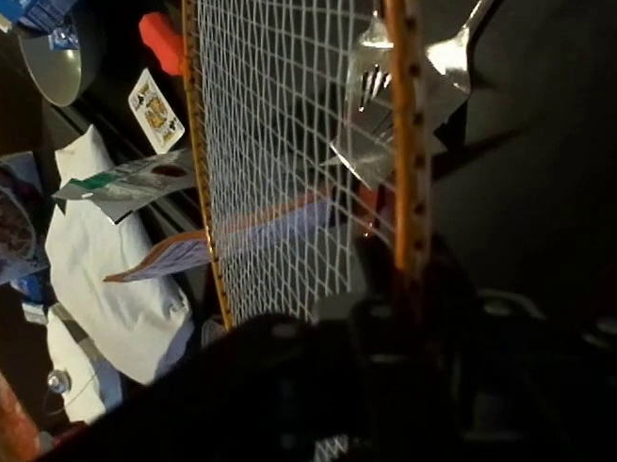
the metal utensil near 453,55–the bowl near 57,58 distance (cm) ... 57.2
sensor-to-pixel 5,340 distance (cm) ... 158.8
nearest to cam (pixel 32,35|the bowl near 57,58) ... pixel 32,35
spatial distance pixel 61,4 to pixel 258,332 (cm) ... 71.7
